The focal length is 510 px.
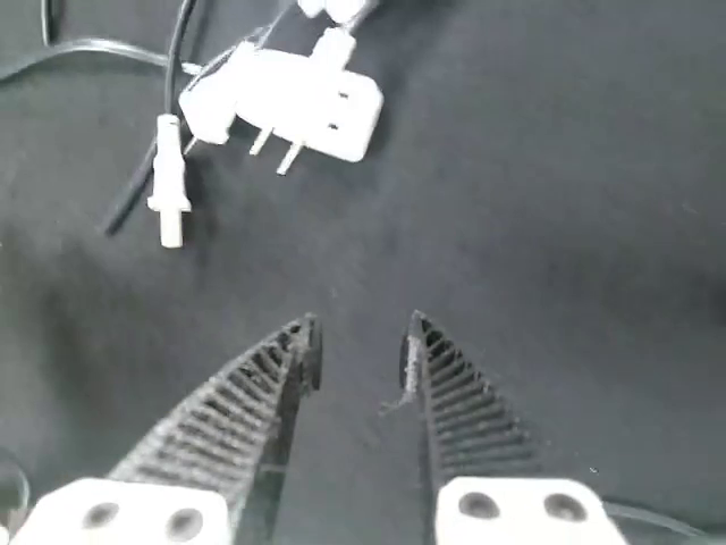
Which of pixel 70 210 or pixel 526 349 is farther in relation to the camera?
pixel 70 210

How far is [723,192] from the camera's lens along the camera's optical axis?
190 mm

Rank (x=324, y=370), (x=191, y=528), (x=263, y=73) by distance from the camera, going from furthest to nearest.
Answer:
1. (x=324, y=370)
2. (x=263, y=73)
3. (x=191, y=528)

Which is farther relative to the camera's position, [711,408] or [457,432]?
[711,408]

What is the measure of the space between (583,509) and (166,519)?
5.9cm

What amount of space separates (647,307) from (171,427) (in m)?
0.18

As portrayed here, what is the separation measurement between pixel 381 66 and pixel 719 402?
0.18 metres

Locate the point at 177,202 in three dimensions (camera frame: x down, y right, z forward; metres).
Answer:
(-0.025, -0.070, 0.203)

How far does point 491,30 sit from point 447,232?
78 mm

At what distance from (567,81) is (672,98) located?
38 millimetres

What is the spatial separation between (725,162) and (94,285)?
0.26m

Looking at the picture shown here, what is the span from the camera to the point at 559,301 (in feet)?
0.66

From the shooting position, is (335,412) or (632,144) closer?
(632,144)

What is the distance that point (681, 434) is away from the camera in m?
0.20

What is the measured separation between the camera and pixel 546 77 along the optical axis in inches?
7.66

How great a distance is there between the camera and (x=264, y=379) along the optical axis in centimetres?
10.4

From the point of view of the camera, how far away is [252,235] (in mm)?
216

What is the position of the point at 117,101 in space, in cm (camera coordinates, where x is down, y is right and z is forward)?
(-6.9, -10.1, 21.9)

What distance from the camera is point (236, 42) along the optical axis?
0.689 feet

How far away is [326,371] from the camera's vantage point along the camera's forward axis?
216mm

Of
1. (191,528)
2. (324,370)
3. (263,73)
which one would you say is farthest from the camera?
(324,370)

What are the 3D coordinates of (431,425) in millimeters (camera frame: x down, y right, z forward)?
(28, 13, 91)

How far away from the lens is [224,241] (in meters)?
0.22
